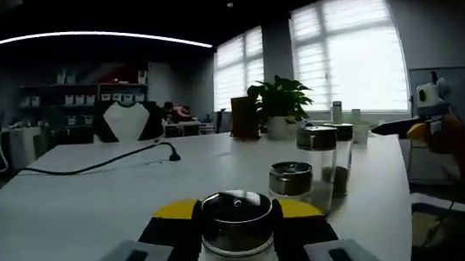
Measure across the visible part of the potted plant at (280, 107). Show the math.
Actual span ~ 30.8 cm
Opposite edges: (258, 118), (306, 96)
Apparent span = sqrt((306 - 258)**2 + (118 - 96)**2) = 53 px
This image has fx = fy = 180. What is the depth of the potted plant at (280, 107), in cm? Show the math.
Distance from the camera = focal length * actual span / apparent span = 180 * 30.8 / 53 = 104.6 cm
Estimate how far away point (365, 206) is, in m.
0.20
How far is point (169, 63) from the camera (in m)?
5.17
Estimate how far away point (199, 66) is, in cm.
511.7
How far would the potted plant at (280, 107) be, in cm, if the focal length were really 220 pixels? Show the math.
Distance from the camera = focal length * actual span / apparent span = 220 * 30.8 / 53 = 127.8 cm
